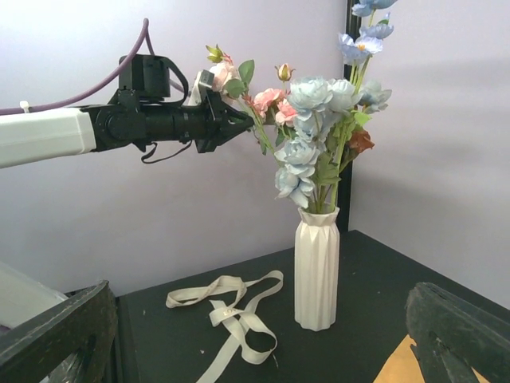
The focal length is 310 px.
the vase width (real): 8 centimetres
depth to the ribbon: 61 centimetres
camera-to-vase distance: 53 centimetres
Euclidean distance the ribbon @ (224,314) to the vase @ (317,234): 25 centimetres
